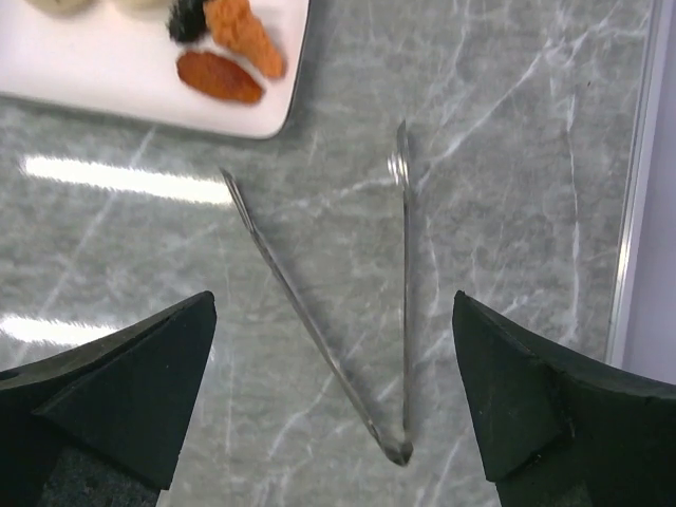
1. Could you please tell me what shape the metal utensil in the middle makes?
A narrow V shape
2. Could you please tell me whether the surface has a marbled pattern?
Yes, the grey surface has a marbled pattern with pale veins.
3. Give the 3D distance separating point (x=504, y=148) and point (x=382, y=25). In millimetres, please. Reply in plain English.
~146 mm
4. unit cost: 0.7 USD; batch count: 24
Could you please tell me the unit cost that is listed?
The listed unit cost is 0.7 USD.
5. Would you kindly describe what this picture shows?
A pair of metal tongs lies between two dark gripper fingers on a grey marbled surface, with part of a white plate holding food pieces at the upper left.
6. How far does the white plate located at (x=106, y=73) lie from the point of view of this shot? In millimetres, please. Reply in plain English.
About 324 mm.
